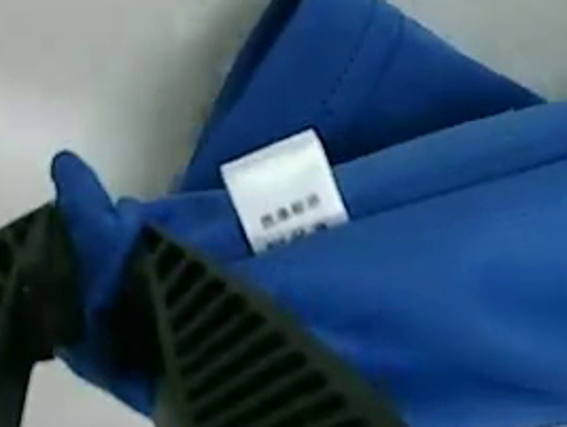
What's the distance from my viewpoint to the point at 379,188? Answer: 6.2 inches
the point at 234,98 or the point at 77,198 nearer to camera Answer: the point at 77,198
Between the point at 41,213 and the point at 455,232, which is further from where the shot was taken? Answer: the point at 455,232
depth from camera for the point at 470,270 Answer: 6.3 inches
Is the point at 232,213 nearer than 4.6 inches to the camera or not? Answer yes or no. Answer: no
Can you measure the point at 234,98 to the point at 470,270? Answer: 2.0 inches
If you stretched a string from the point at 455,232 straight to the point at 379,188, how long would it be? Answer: 0.5 inches
